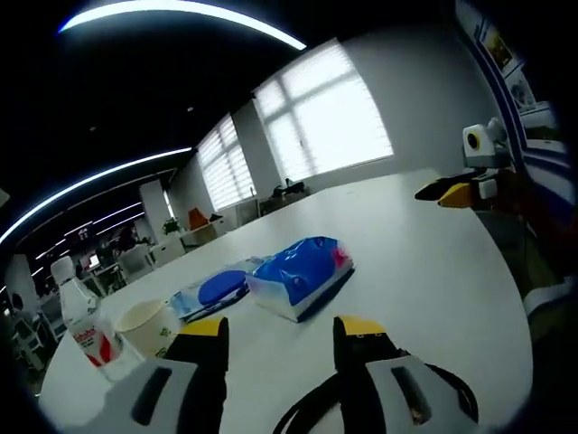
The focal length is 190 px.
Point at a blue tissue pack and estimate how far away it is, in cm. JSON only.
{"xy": [292, 284], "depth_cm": 21.2}
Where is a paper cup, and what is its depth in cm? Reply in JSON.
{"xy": [149, 325], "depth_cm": 14.1}
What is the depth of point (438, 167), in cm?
170.9
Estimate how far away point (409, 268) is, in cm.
23.1
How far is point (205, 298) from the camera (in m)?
0.32
